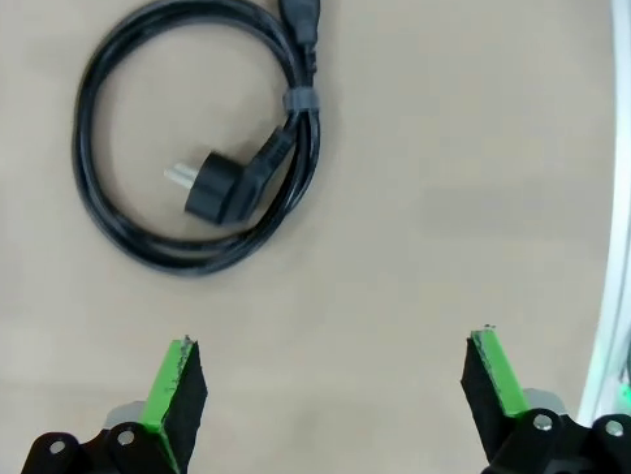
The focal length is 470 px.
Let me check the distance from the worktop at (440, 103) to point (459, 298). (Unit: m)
0.123 m
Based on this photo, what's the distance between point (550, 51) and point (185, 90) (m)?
0.224 m
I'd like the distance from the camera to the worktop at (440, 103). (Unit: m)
0.261 m
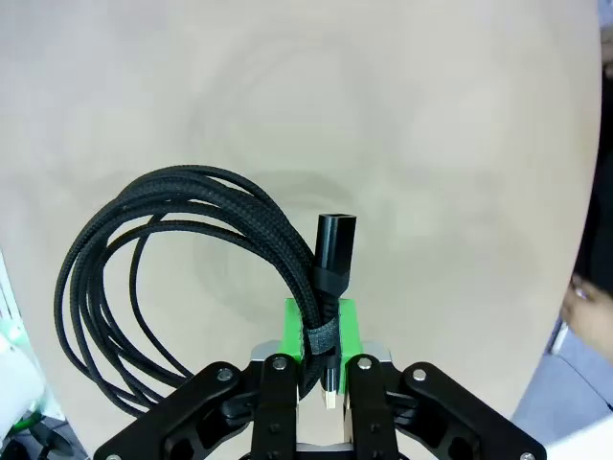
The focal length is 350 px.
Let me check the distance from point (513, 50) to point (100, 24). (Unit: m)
0.333 m
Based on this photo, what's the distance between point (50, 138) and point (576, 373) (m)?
2.384 m
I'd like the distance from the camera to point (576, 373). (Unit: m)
1.493 m
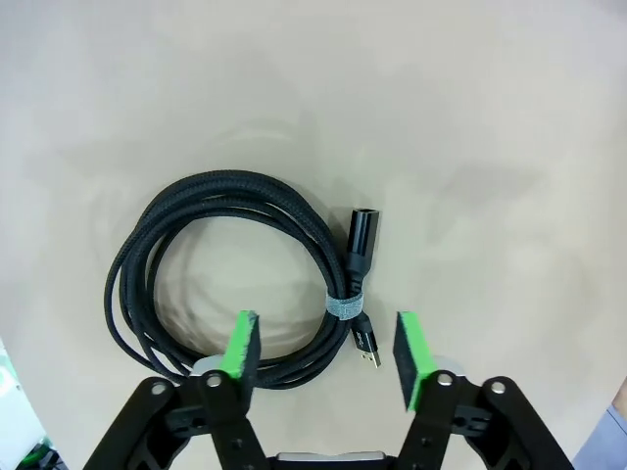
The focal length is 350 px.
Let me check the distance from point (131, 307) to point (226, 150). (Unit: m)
0.101 m
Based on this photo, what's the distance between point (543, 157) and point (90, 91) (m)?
0.255 m
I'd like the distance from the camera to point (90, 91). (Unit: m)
0.156 m
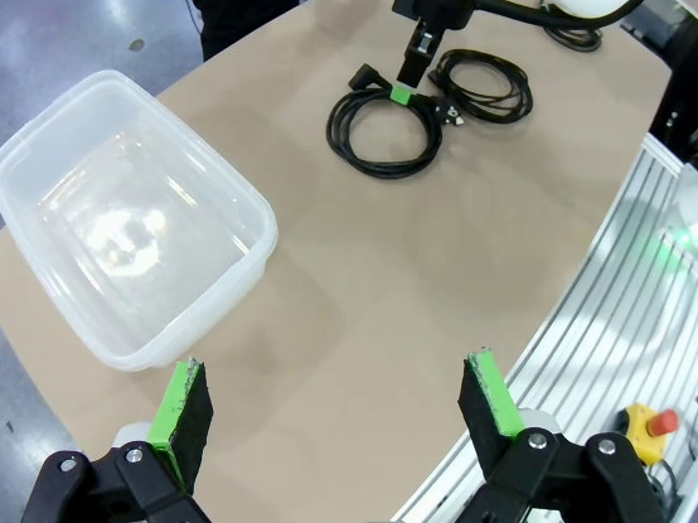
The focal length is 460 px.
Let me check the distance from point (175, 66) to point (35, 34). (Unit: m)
1.035 m
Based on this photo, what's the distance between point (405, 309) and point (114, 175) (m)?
0.399 m
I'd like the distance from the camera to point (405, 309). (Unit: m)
0.505 m
